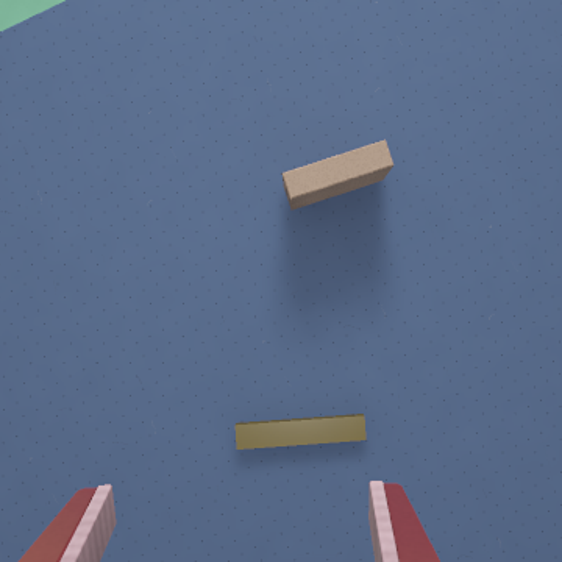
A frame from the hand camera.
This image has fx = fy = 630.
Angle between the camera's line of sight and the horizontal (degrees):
88
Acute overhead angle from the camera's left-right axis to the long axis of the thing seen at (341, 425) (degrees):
4
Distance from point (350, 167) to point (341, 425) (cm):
17.5
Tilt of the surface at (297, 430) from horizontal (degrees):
1
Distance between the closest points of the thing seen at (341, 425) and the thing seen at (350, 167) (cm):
14.6
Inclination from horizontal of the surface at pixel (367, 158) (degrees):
0
